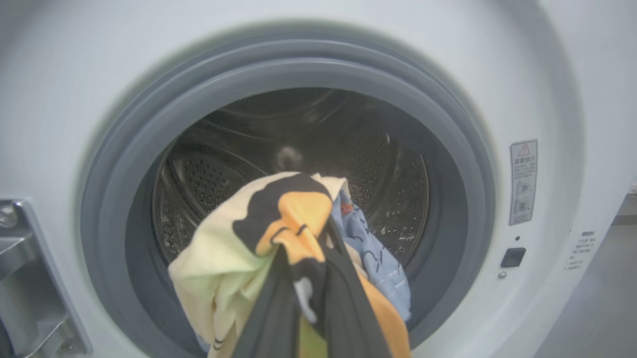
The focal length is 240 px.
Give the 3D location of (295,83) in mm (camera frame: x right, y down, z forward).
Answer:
(-13, -51, 136)

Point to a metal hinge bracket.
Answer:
(25, 278)

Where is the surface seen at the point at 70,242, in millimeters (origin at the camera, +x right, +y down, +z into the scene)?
(-149, 41, 137)

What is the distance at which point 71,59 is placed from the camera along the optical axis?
0.109 meters

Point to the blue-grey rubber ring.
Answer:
(120, 164)

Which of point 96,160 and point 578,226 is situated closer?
point 96,160

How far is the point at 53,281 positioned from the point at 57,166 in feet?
0.254

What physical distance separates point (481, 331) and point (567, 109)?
0.224 metres

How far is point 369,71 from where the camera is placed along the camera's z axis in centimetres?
13.8

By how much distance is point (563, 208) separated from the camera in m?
0.198

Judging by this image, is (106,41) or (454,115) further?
(454,115)

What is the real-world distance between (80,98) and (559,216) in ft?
1.139

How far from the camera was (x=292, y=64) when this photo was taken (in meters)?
0.130

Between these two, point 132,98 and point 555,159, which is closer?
point 132,98

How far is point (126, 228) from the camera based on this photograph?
0.152m

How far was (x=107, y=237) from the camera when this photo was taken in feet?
0.466

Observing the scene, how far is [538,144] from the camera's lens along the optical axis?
0.570 feet

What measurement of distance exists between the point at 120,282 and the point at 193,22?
171 millimetres

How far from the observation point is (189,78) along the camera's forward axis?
4.94 inches

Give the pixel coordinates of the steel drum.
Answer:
(388, 164)
